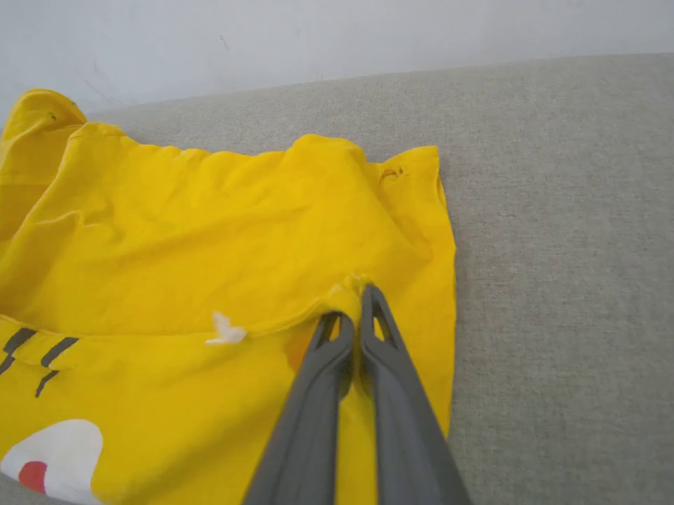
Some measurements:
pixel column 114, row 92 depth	56.8 centimeters
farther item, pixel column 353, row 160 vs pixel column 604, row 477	Pixel column 353, row 160
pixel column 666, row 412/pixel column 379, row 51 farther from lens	Pixel column 379, row 51
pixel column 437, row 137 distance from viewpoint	25.6 centimeters
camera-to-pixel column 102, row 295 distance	22.5 centimeters
